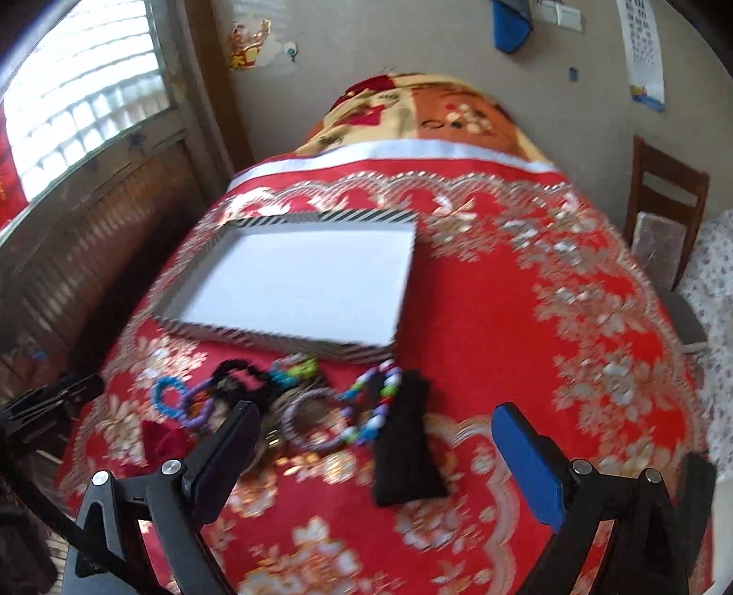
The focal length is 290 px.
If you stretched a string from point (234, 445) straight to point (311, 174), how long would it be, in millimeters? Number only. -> 547
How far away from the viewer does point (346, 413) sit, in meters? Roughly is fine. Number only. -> 0.22
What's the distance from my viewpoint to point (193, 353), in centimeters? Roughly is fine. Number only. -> 31
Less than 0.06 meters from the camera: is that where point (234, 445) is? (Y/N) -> N
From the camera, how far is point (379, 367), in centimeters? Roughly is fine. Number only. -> 25
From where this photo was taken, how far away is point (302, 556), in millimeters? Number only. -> 151
